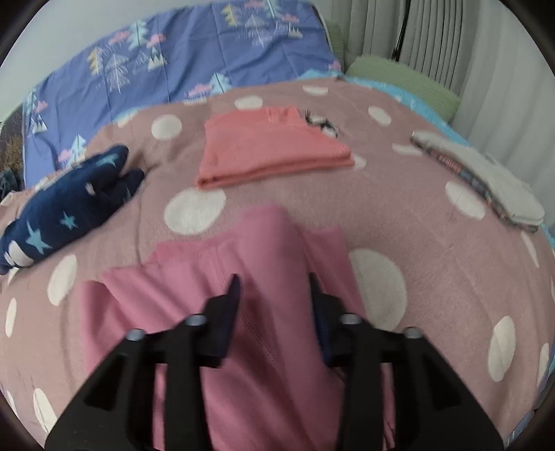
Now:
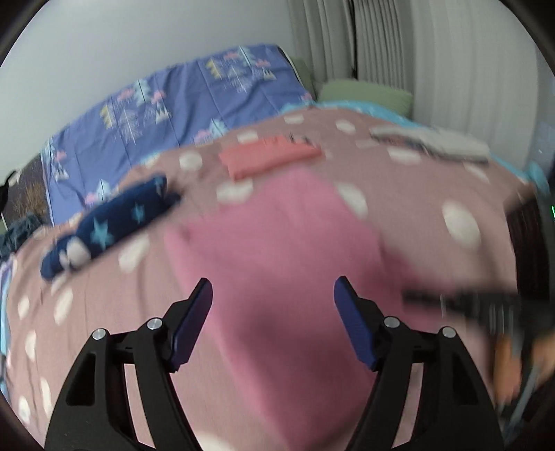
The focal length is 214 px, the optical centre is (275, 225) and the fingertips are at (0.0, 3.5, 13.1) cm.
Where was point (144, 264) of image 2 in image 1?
[68, 300]
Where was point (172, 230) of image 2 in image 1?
[93, 271]
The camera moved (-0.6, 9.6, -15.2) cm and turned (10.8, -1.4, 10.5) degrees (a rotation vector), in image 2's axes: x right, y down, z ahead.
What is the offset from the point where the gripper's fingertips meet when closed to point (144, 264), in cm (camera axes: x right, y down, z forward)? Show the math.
Match in image 1: (68, 300)
Lens distortion: too large to triangulate
Depth ~ 26.0 cm
Right of the camera ~ -18.6 cm
Down from the camera ~ 5.6 cm
Offset = (right, down, depth) - fingertips = (-18.6, 5.6, 26.0) - (0.0, 3.5, 13.1) = (-18.6, 2.1, 12.9) cm
Would the fingertips close on that exact spot? no
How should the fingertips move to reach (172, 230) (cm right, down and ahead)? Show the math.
Match in image 1: (93, 271)
Lens distortion: too large to triangulate
Depth ~ 29.9 cm
Right of the camera ~ -15.6 cm
Down from the camera ~ 0.7 cm
Offset = (right, down, depth) - fingertips = (-15.6, 0.7, 29.9) - (0.0, 3.5, 13.1) = (-15.6, -2.8, 16.8) cm
Would the fingertips close on that exact spot? no
